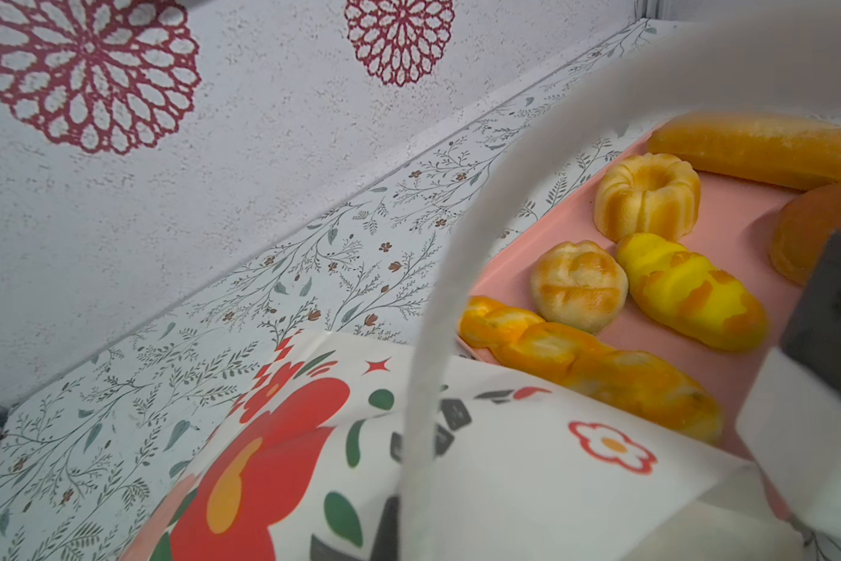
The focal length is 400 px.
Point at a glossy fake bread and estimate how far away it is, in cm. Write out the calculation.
Position in the image: (797, 153)
Endpoints: (782, 185), (793, 117)
Span in the image = sqrt((793 - 782)^2 + (185 - 117)^2) = 69 px
True span: about 5.9 cm
Depth = focal length * true span / span in the image = 400 * 5.9 / 69 = 34.2 cm
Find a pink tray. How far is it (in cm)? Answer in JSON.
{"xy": [741, 206], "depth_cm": 37.7}
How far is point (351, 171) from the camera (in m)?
0.634
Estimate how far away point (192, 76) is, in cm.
48.5
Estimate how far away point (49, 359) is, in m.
0.556
